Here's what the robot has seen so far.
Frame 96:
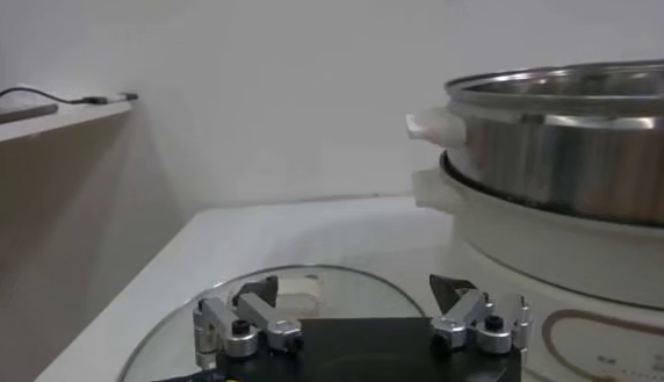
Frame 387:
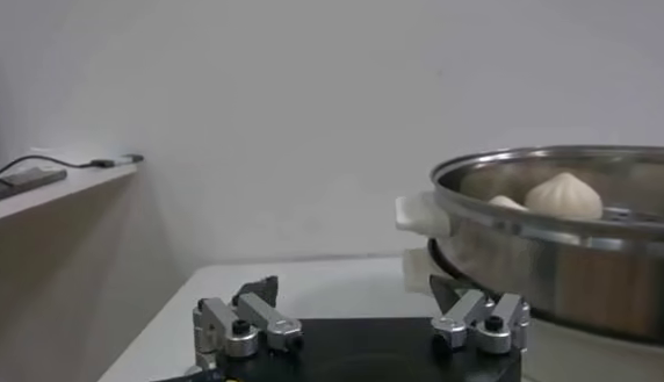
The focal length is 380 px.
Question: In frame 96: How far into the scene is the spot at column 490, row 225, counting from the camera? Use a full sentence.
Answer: The spot at column 490, row 225 has a depth from the camera of 11.6 in.

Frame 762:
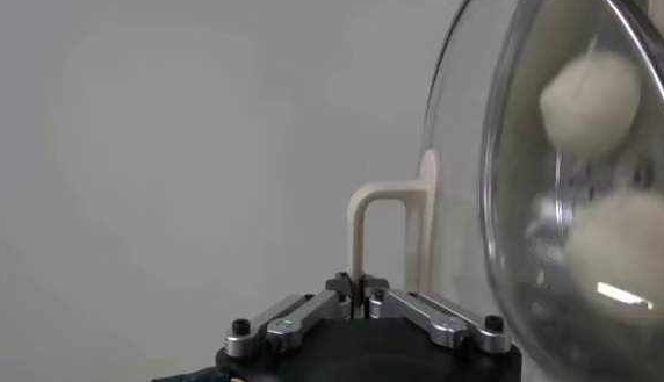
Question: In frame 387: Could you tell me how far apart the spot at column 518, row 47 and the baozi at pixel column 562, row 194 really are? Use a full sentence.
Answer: From the spot at column 518, row 47 to the baozi at pixel column 562, row 194 it is 12.5 in.

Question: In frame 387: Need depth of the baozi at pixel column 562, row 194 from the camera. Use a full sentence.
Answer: In camera coordinates, the baozi at pixel column 562, row 194 has a depth of 15.4 in.

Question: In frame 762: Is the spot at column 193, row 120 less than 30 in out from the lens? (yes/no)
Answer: yes

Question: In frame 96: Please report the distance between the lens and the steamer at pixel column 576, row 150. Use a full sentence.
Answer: The steamer at pixel column 576, row 150 has a depth from the camera of 8.8 in.

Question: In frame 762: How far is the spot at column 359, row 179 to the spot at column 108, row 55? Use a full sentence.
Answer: As the crow flies, the spot at column 359, row 179 to the spot at column 108, row 55 is 15.7 in.

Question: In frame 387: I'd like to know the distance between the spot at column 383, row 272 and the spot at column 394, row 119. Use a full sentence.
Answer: Measured point to point, the spot at column 383, row 272 and the spot at column 394, row 119 are 10.3 in apart.

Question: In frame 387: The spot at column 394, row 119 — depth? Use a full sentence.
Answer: Measured from the camera, the spot at column 394, row 119 is 25.4 in away.

